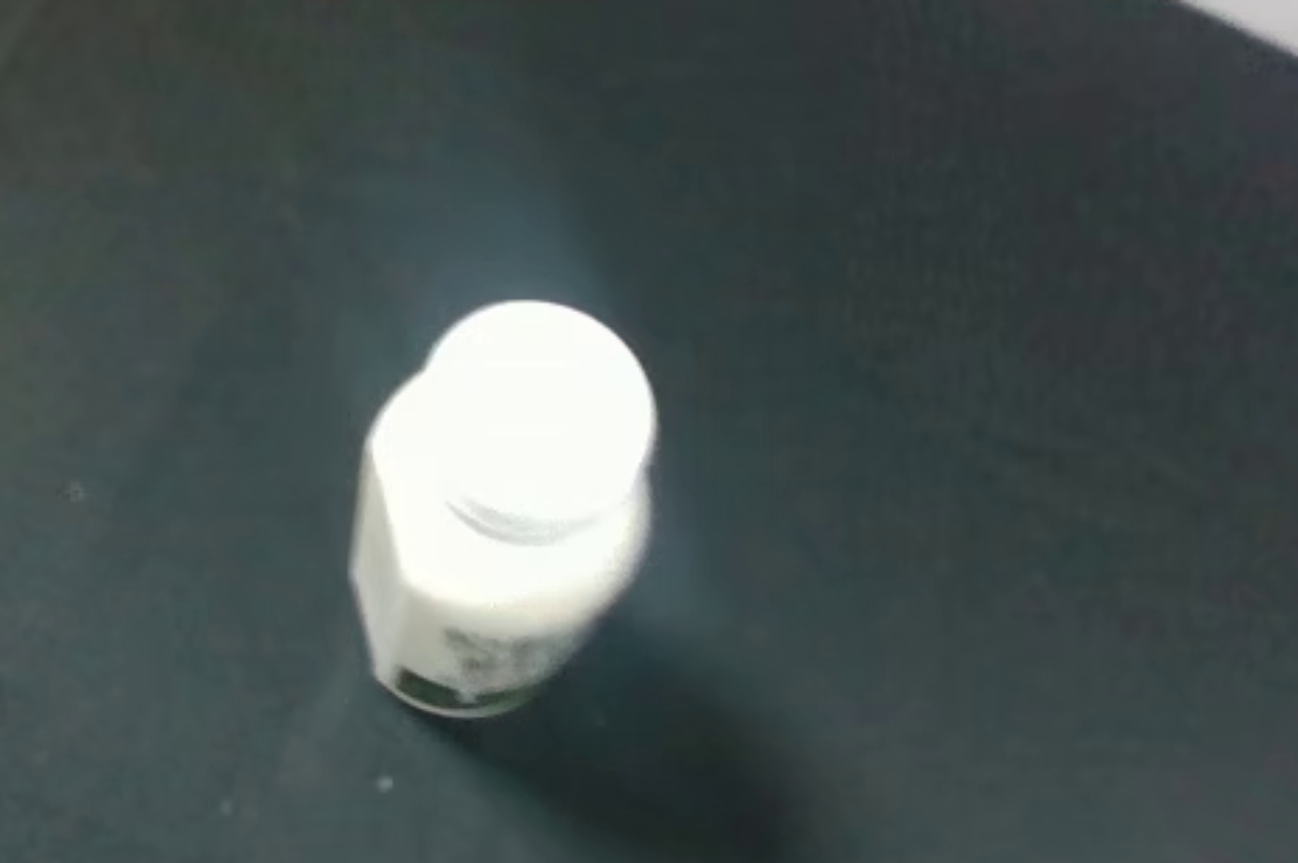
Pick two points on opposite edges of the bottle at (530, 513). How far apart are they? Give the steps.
Real size ≈ 6.0 cm
Edges: (359, 490), (645, 529)
Size in the image = √((645 - 359)² + (529 - 490)²) = 289 px
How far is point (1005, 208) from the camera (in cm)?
51.3
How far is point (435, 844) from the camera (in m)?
0.438
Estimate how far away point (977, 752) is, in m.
0.468
